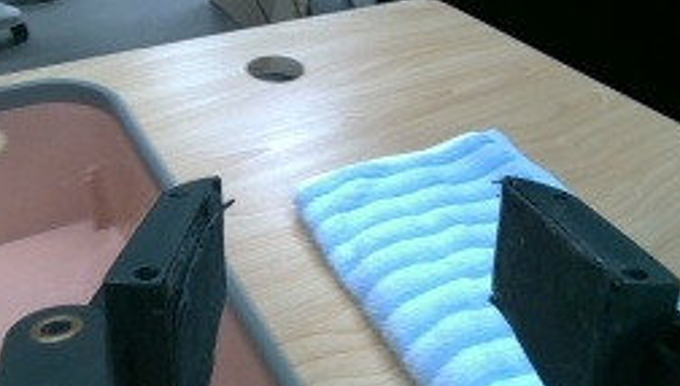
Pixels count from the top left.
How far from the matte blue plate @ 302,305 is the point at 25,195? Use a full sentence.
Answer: I can't answer that: there isn't a matte blue plate in the photo.
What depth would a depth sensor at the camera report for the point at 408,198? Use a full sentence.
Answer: From where the picture was taken, the point at 408,198 is about 13.9 in away.
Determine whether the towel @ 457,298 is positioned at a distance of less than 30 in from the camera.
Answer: Yes
